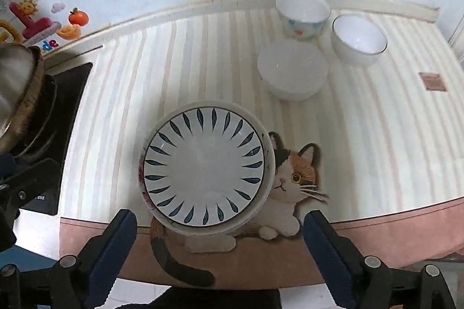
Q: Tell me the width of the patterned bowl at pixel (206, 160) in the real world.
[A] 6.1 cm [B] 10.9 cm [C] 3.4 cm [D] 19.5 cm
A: D
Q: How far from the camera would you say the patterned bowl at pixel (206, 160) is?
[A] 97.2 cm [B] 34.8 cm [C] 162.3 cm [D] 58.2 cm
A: B
